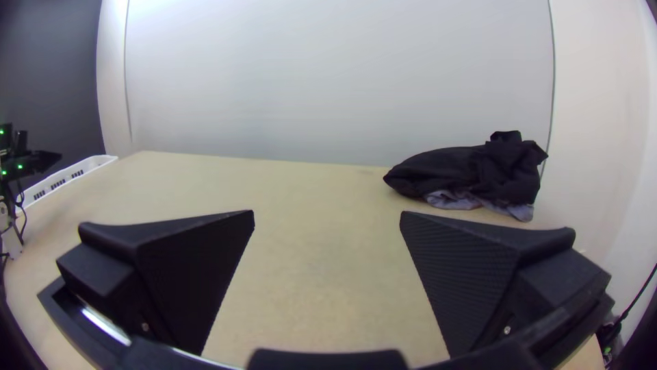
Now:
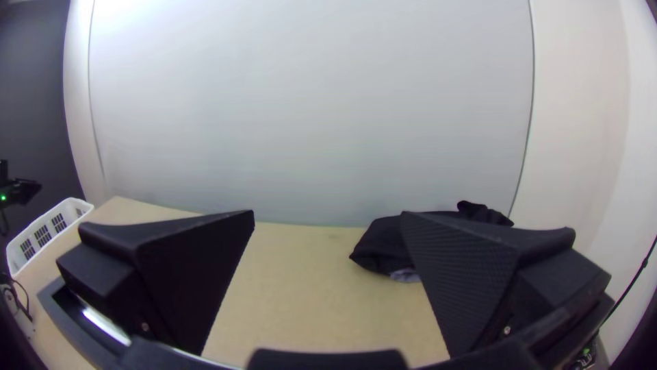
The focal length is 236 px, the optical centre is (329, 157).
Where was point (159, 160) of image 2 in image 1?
[191, 112]
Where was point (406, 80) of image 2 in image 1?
[435, 32]
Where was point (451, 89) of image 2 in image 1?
[477, 43]
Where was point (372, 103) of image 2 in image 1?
[404, 51]
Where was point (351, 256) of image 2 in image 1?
[385, 177]
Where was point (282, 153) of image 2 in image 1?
[317, 97]
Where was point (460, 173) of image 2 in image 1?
[491, 126]
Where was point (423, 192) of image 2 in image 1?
[455, 144]
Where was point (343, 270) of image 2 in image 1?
[375, 196]
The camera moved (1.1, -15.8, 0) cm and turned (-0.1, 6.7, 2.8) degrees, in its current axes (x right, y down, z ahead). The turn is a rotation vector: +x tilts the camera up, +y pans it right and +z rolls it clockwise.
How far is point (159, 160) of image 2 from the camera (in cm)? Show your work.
Match in image 1: (191, 112)
Lens distortion: too large to triangulate
Estimated depth ≈ 72.2 cm
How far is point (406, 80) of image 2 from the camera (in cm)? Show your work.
Match in image 1: (435, 32)
Lens distortion: too large to triangulate
Estimated depth ≈ 56.0 cm
